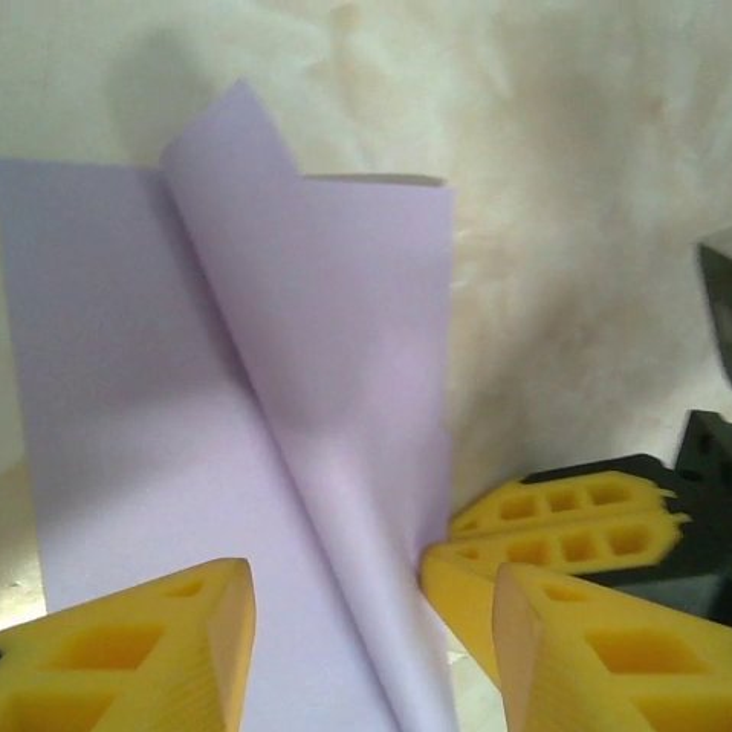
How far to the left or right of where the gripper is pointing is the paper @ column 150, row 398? The sideways correction needed to align the end effector with the paper @ column 150, row 398 is 4.1 centimeters to the left.
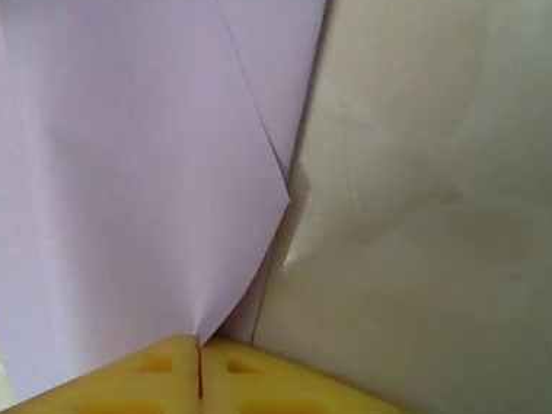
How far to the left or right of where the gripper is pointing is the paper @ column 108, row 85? The sideways correction needed to align the end effector with the paper @ column 108, row 85 is 1.5 centimeters to the left.
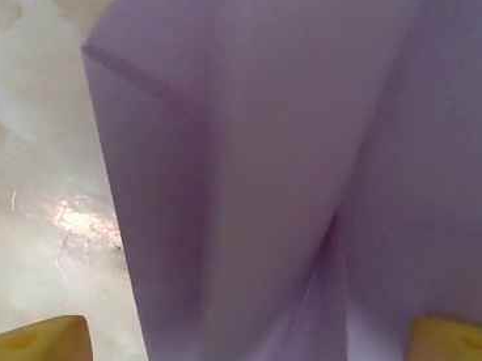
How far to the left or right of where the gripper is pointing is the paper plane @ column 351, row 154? The sideways correction needed to align the end effector with the paper plane @ column 351, row 154 is 2.0 centimeters to the right.
